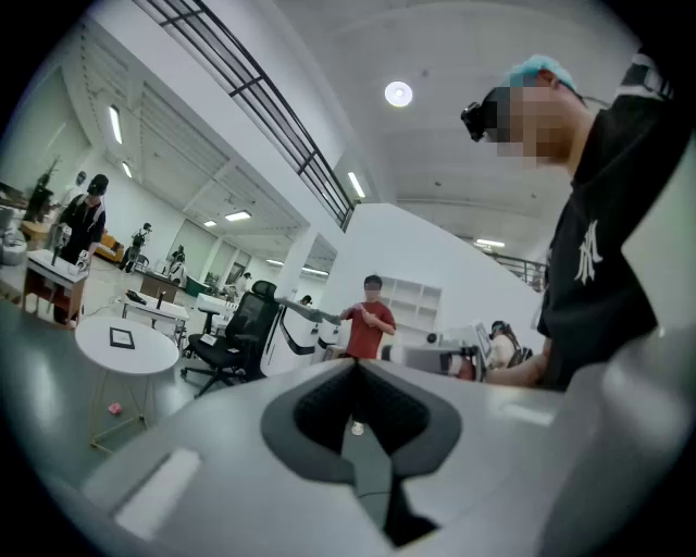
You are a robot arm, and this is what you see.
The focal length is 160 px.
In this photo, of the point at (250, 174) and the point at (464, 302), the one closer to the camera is the point at (250, 174).
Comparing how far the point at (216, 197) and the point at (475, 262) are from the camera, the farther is the point at (216, 197).
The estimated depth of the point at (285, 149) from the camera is 2.1 metres.
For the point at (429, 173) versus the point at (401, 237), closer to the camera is the point at (401, 237).
